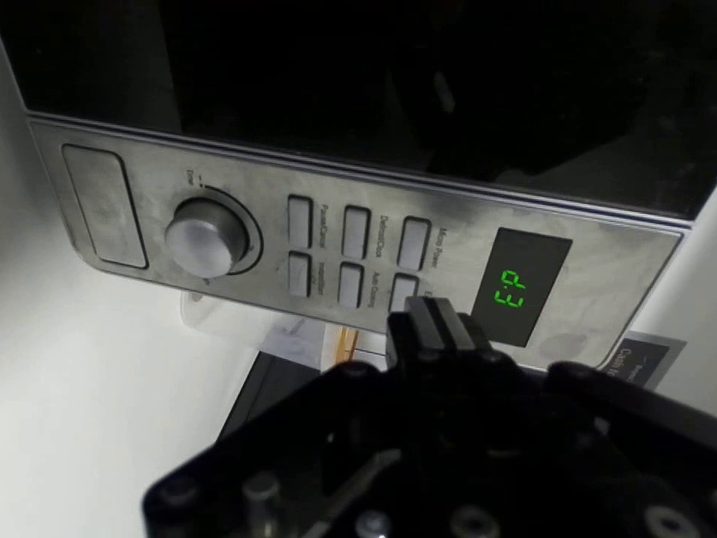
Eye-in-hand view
Relative to the camera, the round knob at pixel [204, 238] sits at a depth of 20.6 cm.
Relative to the camera, the green-lit display at pixel [514, 282] sits at a depth of 20.2 cm.
Relative to the camera, the point at [247, 484] sits at a depth of 8.7 cm.
Relative to the camera, the point at [700, 102] sits at a depth of 14.5 cm.
Relative to the camera, the point at [500, 338] sits at a depth of 22.1 cm.
